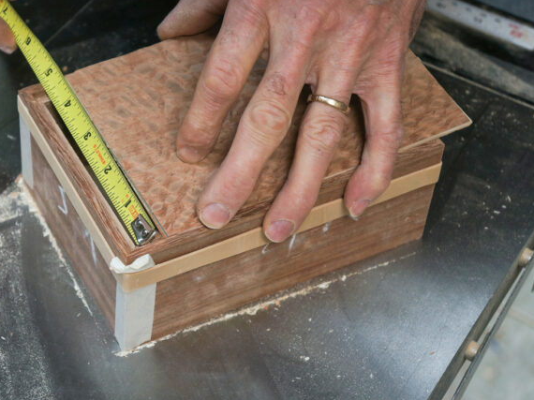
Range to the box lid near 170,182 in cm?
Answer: 64.6
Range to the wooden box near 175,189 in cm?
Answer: 64.5
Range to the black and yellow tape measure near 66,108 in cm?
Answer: 67.3
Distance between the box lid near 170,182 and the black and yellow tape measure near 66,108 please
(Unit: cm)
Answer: 7.6
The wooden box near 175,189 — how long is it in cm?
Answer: 22.3
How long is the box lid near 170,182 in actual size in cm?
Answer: 23.0
